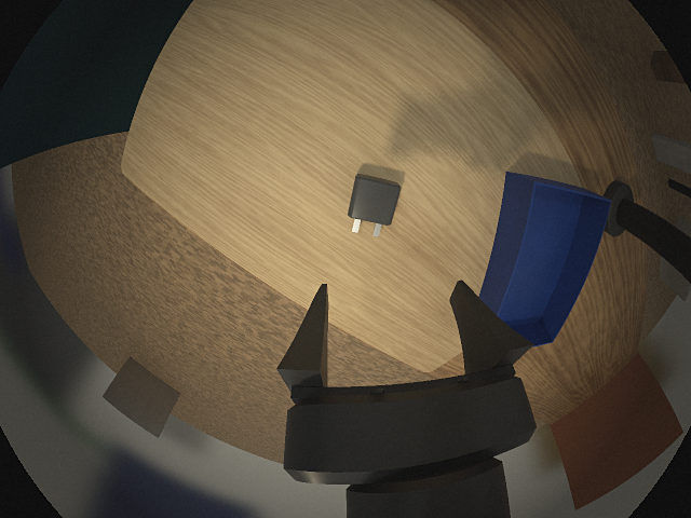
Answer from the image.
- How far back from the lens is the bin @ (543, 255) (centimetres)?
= 25.0
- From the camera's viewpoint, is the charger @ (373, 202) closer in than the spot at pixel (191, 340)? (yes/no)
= yes
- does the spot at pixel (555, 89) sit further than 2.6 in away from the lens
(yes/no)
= yes
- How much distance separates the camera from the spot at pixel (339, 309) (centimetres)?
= 31.5
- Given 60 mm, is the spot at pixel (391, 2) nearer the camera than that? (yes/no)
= no
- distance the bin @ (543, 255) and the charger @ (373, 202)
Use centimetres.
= 25.5
